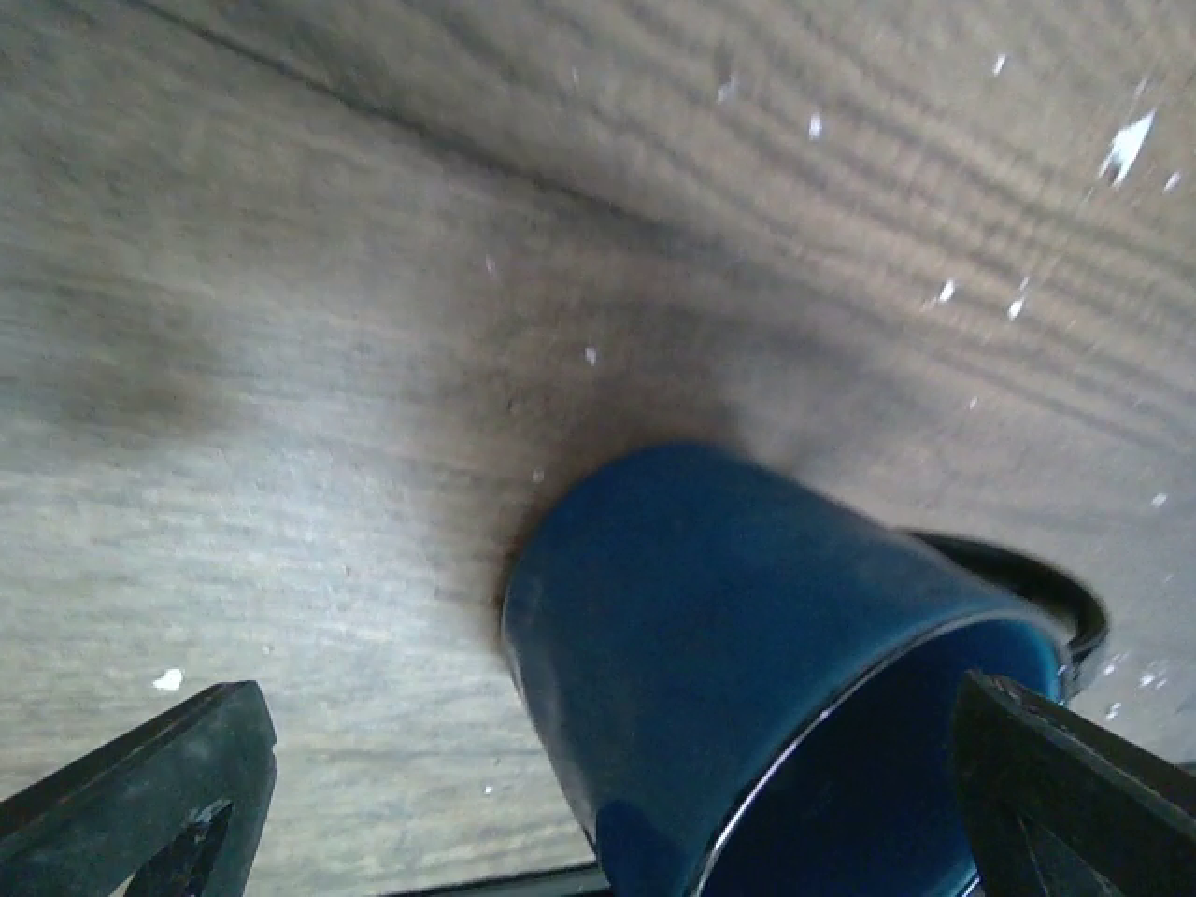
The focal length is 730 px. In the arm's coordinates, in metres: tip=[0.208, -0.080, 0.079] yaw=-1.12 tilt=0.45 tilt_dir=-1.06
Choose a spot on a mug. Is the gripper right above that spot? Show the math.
Mug: pixel (740, 658)
Going straight down, the gripper lands at: (453, 491)
Error right in the image ≈ 0.026 m
Error up in the image ≈ -0.005 m
Image right, in the arm's axes = (cos(yaw), sin(yaw)) = (cos(-1.12), sin(-1.12)) = (0.436, -0.900)
Image up, in the arm's axes = (-sin(yaw), cos(yaw)) = (0.900, 0.436)
Move = error right × image right + error up × image up = 0.026 × (0.436, -0.900) + (-0.005) × (0.900, 0.436) = (0.007, -0.026) m
Goal = tip + move = (0.208, -0.080) + (0.007, -0.026) = (0.215, -0.106) m
Distance to move = √(0.007² + (-0.026)²) = 0.027 m
Lined up (within 0.02 m)? 0.027 ≥ 0.02, so no
